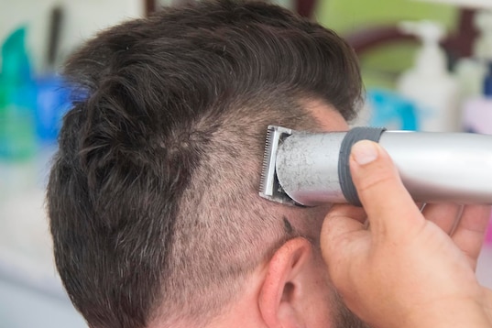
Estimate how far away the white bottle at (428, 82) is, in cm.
140.5
